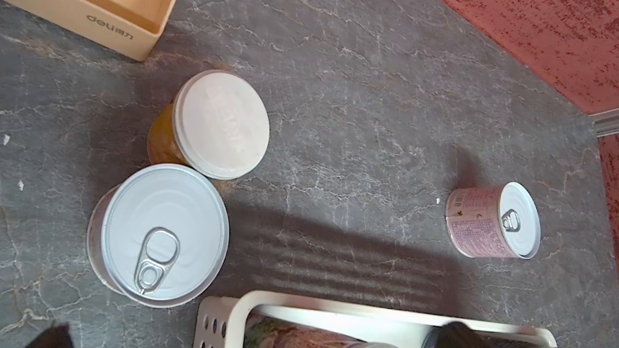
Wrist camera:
Quick check: the small can @ [492, 216] wider than 7 centimetres?
yes
